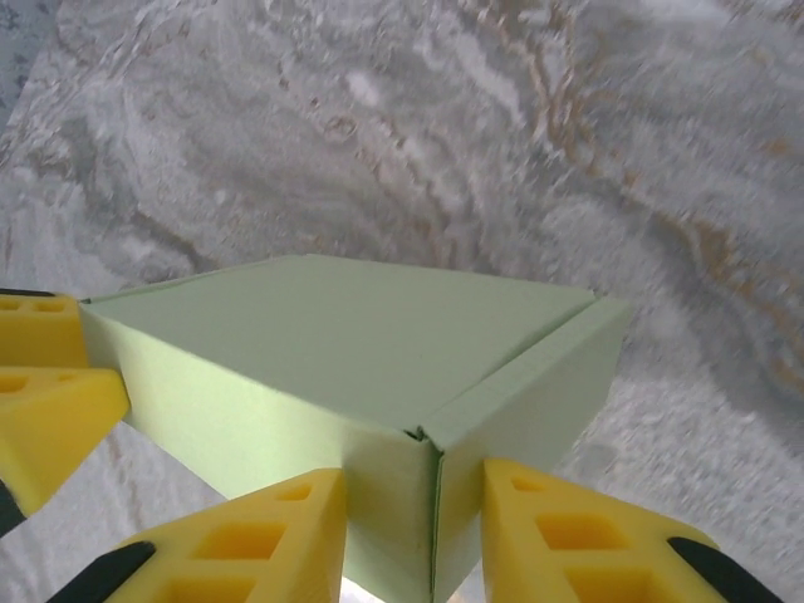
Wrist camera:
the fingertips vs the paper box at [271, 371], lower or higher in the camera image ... lower
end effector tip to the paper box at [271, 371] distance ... 40 millimetres
